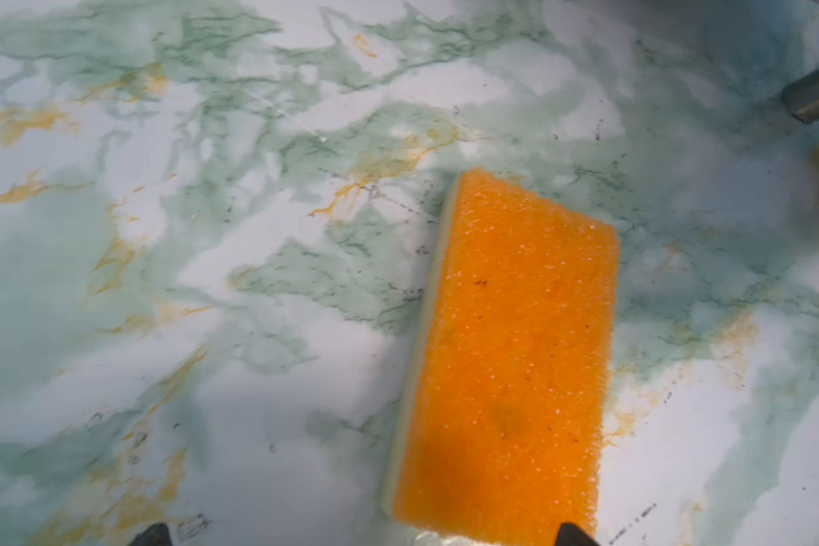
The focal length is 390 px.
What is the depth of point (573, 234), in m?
0.152
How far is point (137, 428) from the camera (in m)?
0.121
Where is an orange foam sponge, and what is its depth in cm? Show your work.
Position in the image: (501, 411)
Edges: (482, 540), (552, 201)
Size in the image = sqrt((552 - 482)^2 + (540 - 201)^2) = 346 px
Real size: about 11.6 cm
Depth = focal length * real size / size in the image = 390 * 11.6 / 346 = 13.1 cm
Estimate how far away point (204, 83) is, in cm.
14.6
